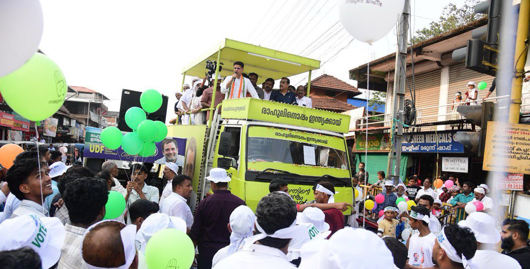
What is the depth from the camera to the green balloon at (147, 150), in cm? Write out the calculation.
Edge pixels: (138, 153), (156, 153)
True span across the view ≈ 27.9 cm
Span in the image = 156 − 138 = 18 px
Focal length ≈ 380 px
Depth = focal length × true span ÷ span in the image = 380 × 27.9 ÷ 18 = 589.0 cm
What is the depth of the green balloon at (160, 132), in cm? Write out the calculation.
Edge pixels: (158, 120), (158, 141)
True span across the view ≈ 32.2 cm
Span in the image = 141 − 120 = 21 px
Depth = focal length × true span ÷ span in the image = 380 × 32.2 ÷ 21 = 582.7 cm
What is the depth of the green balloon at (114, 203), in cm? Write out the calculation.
Edge pixels: (114, 190), (114, 219)
True span across the view ≈ 26.9 cm
Span in the image = 219 − 190 = 29 px
Depth = focal length × true span ÷ span in the image = 380 × 26.9 ÷ 29 = 352.5 cm
